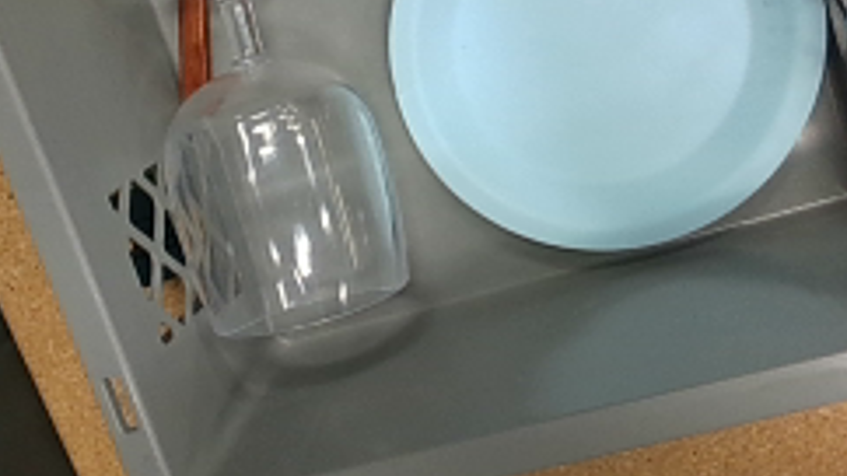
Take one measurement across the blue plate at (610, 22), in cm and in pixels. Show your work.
Real span ≈ 16.3 cm
Opposite edges: (393, 73), (821, 2)
Span in the image = √((821 - 393)² + (73 - 2)²) = 434 px
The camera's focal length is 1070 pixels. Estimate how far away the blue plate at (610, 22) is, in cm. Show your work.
Depth = focal length × real span / span in the image = 1070 × 16.3 / 434 = 40.2 cm
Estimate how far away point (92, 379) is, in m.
0.364
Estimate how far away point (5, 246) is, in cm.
53.4
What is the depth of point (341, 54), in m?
0.443
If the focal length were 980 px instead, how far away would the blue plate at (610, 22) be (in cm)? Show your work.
Depth = focal length × real span / span in the image = 980 × 16.3 / 434 = 36.8 cm
